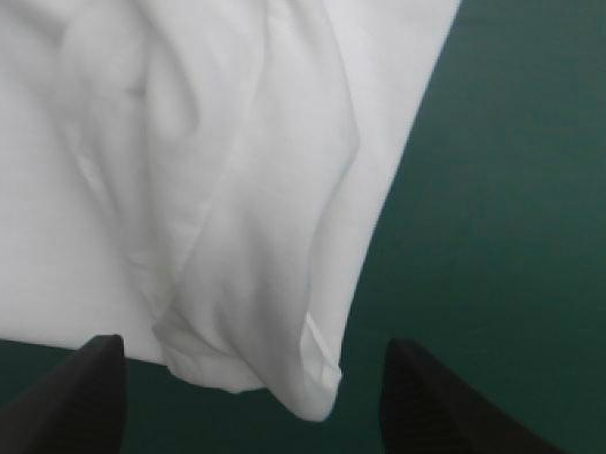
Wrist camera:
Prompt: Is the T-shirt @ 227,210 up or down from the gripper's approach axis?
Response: up

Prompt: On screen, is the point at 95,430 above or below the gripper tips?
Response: below

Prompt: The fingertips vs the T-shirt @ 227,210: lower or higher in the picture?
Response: lower

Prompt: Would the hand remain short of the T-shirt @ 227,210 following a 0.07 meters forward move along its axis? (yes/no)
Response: no

